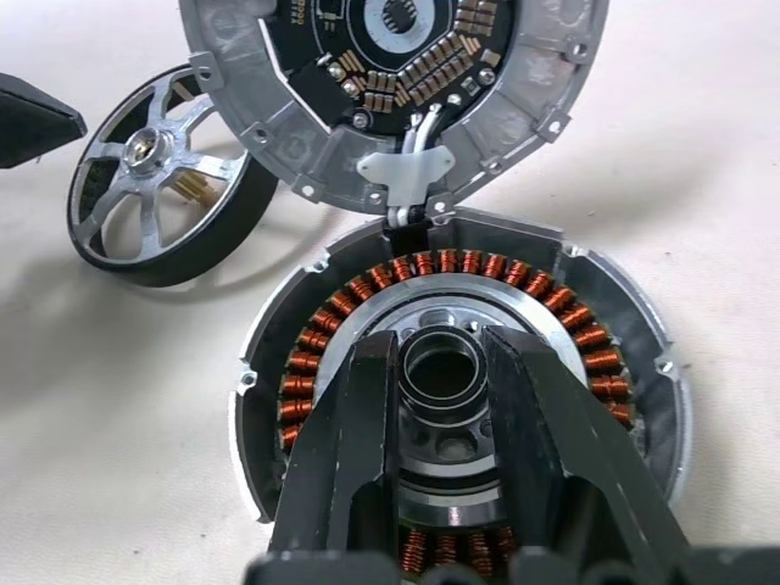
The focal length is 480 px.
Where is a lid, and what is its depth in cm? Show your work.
Location: (326, 85)
Opposite edges: (217, 107), (569, 107)
Span in the image = 569 - 217 = 352 px
True span ≈ 7.9 cm
Distance = focal length * true span / span in the image = 480 * 7.9 / 352 = 10.8 cm
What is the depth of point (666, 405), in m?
0.100
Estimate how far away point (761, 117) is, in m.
0.169
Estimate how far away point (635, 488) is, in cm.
6.0
